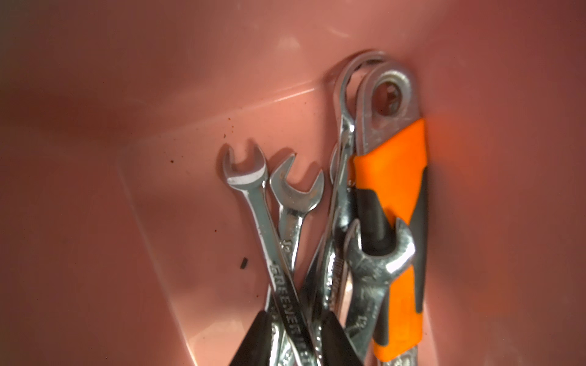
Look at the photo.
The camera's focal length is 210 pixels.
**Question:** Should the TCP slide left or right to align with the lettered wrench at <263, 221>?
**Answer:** Left.

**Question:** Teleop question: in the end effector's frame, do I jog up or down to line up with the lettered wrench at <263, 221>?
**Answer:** Up.

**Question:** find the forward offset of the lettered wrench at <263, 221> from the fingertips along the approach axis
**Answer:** 1.9 cm.

